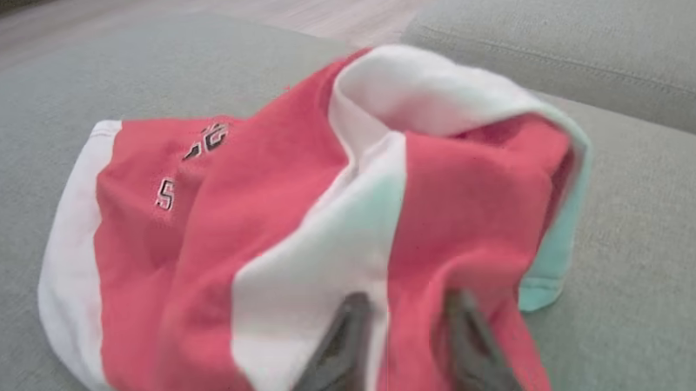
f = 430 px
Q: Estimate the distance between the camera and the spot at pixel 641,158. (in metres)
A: 0.252
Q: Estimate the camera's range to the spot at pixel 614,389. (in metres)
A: 0.136
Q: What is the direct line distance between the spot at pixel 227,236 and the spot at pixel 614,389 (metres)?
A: 0.142
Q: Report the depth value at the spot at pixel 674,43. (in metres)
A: 0.452
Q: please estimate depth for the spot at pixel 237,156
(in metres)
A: 0.133
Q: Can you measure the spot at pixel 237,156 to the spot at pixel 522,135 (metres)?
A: 0.081
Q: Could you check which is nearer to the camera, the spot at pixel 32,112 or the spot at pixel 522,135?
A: spot at pixel 522,135
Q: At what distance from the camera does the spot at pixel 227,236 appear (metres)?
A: 0.113
